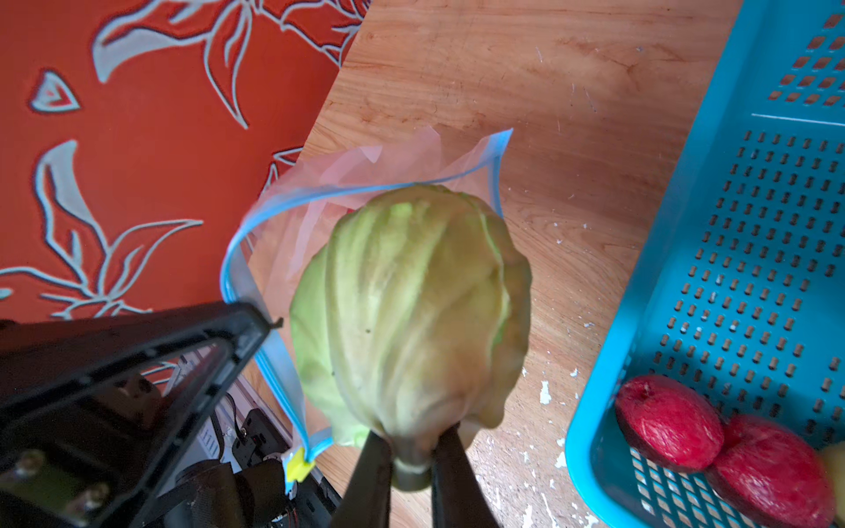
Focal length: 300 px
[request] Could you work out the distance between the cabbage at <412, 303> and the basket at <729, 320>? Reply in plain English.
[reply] From the cabbage at <412, 303> to the basket at <729, 320> it is 307 mm.
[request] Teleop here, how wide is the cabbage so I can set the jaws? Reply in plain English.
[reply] The cabbage measures 77 mm across.
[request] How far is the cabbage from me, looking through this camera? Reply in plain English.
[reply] The estimated depth of the cabbage from the camera is 77 mm.
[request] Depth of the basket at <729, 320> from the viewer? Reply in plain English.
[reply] The camera sees the basket at <729, 320> at a depth of 240 mm.
